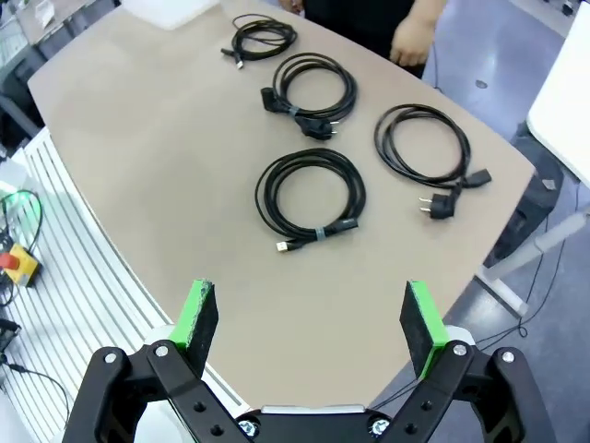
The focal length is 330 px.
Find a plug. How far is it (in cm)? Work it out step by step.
Position in the image: (316, 128)
Edges: (302, 128), (334, 130)
Span in pixels = sqrt((334 - 302)^2 + (130 - 128)^2) = 32 px
True span ≈ 5.1 cm
Distance from the camera = focal length * true span / span in pixels = 330 * 5.1 / 32 = 52.6 cm
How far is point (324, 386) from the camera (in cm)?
39.6
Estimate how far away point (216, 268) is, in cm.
46.4
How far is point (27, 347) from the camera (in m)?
0.573
